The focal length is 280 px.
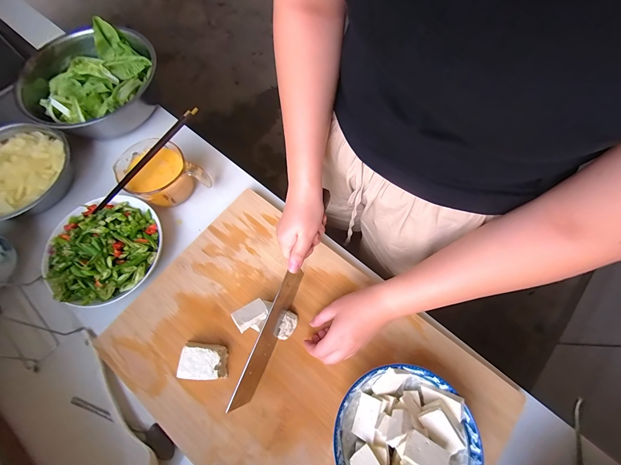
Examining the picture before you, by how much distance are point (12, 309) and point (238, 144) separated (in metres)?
1.13

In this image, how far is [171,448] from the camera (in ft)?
1.29

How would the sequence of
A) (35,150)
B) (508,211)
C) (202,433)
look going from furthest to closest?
(35,150), (202,433), (508,211)

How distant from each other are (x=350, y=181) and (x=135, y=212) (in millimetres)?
401

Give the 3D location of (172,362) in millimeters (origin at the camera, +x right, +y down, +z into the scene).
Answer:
(-212, 200, 426)

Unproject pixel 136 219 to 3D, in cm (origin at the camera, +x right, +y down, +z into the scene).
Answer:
(-31.3, -2.3, 50.0)

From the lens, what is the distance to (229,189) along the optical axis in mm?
561

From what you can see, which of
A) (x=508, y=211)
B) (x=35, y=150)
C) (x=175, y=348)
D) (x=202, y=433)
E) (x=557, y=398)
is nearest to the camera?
(x=508, y=211)

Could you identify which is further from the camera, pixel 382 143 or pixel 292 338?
pixel 292 338

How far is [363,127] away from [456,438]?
39.3 cm

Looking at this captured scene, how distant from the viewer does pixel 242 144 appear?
142.6 centimetres

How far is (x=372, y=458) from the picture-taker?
1.130 ft

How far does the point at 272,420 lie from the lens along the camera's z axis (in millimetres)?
401

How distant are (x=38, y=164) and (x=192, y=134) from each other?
29.5cm

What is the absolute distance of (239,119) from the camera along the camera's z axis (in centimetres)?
148.0

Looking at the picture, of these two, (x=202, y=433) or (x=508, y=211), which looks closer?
(x=508, y=211)

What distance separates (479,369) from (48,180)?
2.655 feet

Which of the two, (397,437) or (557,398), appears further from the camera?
(557,398)

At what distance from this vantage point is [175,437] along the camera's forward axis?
392mm

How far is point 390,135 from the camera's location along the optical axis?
31.0 cm

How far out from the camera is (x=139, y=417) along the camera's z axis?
1.376 feet

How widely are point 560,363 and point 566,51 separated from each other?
1098 mm

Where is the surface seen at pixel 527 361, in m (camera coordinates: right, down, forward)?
(0.795, 0.476, 1.017)
